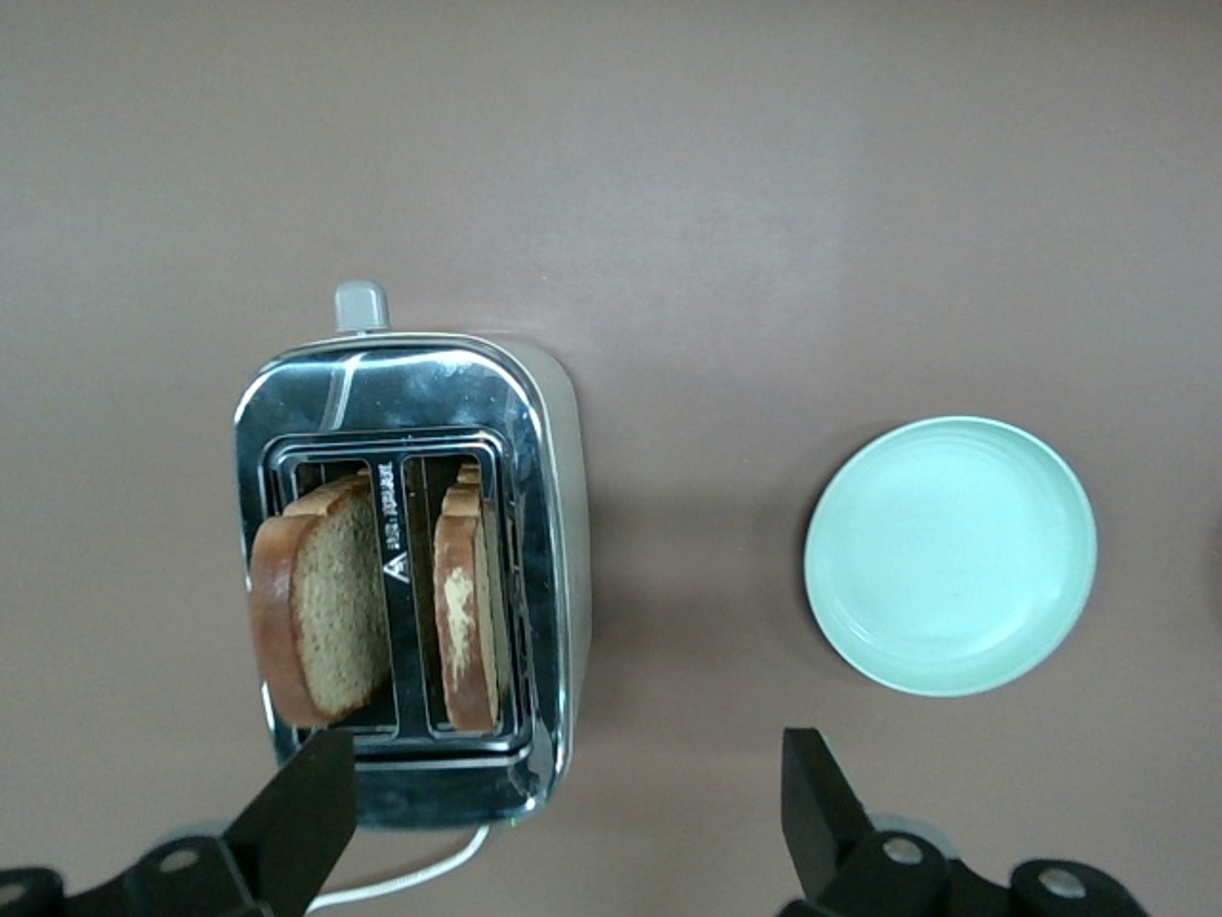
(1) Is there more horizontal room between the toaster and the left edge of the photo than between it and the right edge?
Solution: No.
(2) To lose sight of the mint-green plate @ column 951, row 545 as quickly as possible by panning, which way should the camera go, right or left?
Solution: Left.
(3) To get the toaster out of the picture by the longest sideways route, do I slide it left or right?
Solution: Right.
